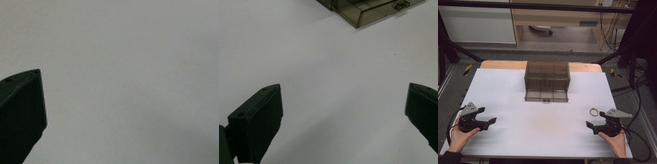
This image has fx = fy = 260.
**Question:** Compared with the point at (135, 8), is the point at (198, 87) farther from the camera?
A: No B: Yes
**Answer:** A: No

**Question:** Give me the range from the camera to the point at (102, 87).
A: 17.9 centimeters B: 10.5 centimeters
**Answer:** A: 17.9 centimeters

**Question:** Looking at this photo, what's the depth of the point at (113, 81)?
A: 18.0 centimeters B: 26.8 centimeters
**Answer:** A: 18.0 centimeters

